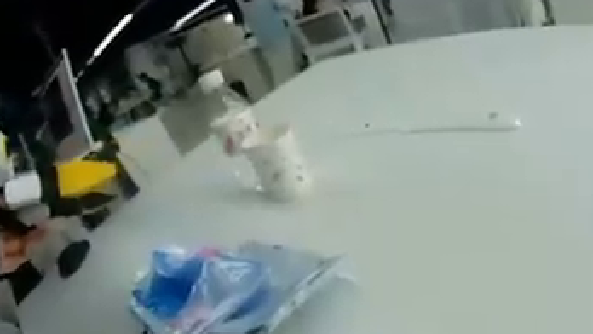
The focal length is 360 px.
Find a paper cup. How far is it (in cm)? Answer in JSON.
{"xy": [273, 155], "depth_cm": 42.0}
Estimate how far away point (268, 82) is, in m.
4.476
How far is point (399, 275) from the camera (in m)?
0.273
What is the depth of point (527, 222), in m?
0.248
